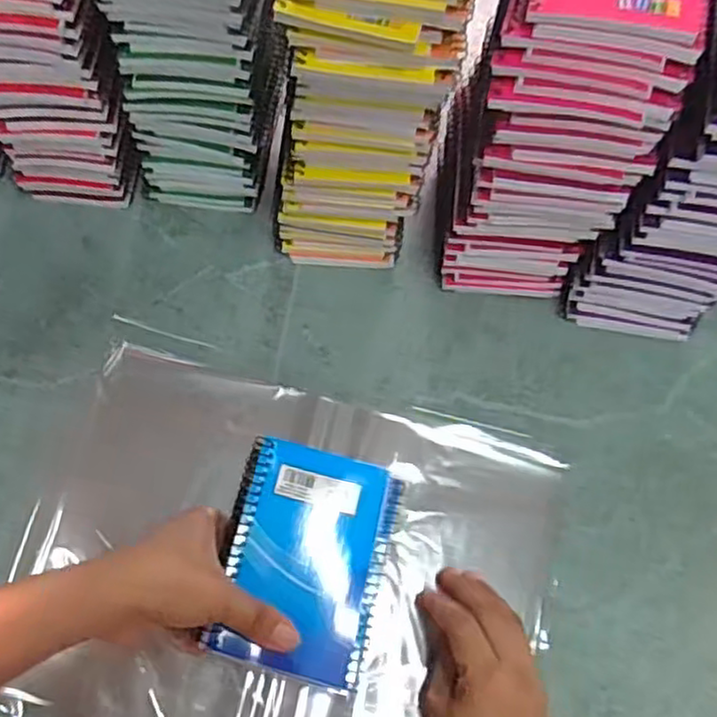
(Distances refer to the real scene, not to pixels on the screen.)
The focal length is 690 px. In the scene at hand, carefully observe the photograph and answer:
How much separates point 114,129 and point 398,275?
0.247m

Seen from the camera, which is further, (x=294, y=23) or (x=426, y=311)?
(x=426, y=311)

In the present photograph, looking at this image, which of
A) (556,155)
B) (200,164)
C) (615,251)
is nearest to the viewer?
(556,155)

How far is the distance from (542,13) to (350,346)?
0.797ft

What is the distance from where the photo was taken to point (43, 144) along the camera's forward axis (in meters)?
0.524

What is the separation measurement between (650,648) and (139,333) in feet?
1.356

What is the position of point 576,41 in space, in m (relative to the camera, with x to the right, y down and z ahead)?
(0.108, -0.162, 0.394)

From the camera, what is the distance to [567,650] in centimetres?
45.4

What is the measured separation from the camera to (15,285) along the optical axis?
531 mm

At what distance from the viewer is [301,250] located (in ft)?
1.850

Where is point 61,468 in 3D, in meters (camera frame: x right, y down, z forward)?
(-0.211, 0.078, 0.461)

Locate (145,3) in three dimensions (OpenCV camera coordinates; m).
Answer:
(-0.133, -0.216, 0.425)

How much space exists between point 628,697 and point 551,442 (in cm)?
16.9

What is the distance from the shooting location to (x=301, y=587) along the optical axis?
39.3 cm

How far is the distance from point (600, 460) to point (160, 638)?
32.7 centimetres

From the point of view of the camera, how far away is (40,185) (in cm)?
56.7

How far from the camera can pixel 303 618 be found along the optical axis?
384mm

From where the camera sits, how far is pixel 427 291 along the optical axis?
56.3 centimetres

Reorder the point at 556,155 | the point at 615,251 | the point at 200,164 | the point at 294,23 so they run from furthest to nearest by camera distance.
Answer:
the point at 200,164
the point at 615,251
the point at 556,155
the point at 294,23

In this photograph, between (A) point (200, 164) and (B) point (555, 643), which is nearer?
(B) point (555, 643)

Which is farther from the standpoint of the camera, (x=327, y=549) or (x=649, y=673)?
(x=649, y=673)

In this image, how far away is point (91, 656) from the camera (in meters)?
0.420

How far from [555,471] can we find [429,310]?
0.492 ft
